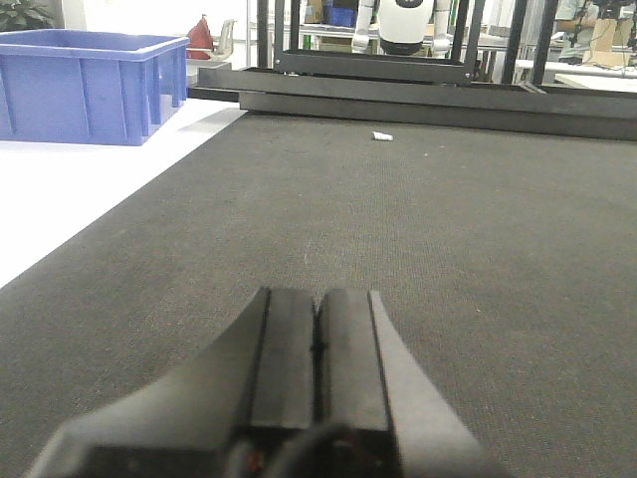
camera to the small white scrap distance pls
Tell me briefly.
Roughly 86.8 cm from the viewpoint.
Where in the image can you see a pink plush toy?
I don't see the pink plush toy anywhere in the frame.
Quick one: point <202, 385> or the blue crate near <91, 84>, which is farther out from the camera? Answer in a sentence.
It's the blue crate near <91, 84>.
